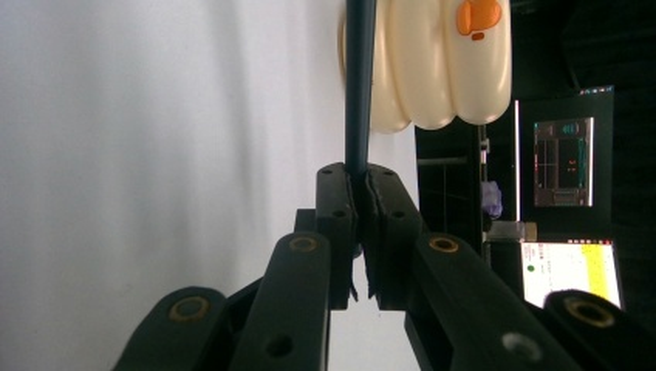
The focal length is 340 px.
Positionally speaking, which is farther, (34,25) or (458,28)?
(458,28)

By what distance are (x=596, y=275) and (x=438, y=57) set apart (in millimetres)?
1604

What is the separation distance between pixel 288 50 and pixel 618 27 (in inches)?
88.21

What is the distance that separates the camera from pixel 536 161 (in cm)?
146.8

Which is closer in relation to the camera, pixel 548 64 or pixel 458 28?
pixel 458 28

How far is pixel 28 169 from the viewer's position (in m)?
0.071

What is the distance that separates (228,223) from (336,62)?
0.136m

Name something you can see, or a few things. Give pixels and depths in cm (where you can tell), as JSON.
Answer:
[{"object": "dark handle", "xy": [359, 85]}, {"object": "holder", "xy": [441, 62], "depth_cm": 19.0}]

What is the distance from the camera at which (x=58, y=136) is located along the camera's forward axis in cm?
7.5

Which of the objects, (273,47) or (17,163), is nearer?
(17,163)

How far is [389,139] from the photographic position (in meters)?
0.313

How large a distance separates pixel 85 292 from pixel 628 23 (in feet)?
7.769

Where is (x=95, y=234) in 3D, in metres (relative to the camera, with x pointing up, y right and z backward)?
(-0.012, -0.057, -0.082)

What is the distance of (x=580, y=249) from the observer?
137.1 cm

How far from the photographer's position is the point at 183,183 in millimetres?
106

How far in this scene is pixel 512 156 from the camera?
1.535 metres

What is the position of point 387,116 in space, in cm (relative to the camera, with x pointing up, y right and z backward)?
(4.7, 4.1, -22.5)

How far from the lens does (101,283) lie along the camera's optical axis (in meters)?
0.083
